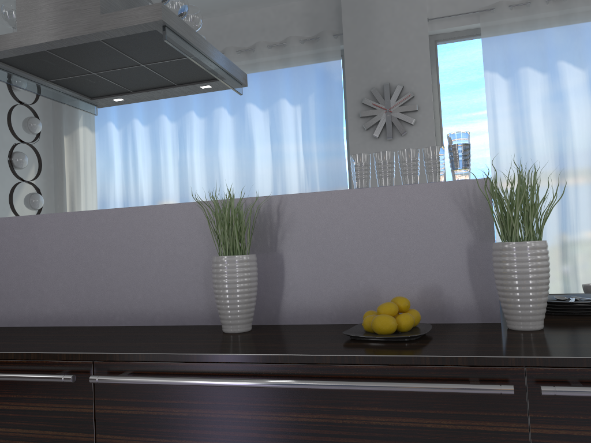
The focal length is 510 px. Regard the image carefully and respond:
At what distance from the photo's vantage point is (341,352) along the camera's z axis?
124 cm

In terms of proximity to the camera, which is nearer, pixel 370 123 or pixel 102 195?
pixel 370 123

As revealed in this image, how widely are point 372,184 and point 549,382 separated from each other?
11.6 ft

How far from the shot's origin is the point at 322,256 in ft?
5.65

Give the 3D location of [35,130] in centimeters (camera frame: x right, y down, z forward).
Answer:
(-230, -80, 453)

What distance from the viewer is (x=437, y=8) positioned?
15.1ft

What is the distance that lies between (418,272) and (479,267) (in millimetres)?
187

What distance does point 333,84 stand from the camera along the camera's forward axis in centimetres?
474

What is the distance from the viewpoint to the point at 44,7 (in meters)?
2.16

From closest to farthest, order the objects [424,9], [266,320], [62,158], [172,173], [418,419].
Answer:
[418,419] → [266,320] → [424,9] → [172,173] → [62,158]

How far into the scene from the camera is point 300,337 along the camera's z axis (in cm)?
149

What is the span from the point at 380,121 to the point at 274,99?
42.8 inches

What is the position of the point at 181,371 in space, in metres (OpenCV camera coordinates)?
(-0.30, 0.39, 1.33)

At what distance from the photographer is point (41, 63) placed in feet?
7.91

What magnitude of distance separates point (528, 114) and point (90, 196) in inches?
172

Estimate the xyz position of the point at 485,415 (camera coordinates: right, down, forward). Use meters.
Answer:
(0.42, 0.43, 1.13)

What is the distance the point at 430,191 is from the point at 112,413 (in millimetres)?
1140

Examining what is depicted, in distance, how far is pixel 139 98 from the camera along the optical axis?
2996 millimetres

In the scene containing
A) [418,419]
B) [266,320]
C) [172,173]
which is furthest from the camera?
[172,173]

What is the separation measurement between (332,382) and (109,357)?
63 centimetres

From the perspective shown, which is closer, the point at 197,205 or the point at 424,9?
the point at 197,205

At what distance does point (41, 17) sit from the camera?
7.09 feet

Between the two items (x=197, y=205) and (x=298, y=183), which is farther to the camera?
(x=298, y=183)
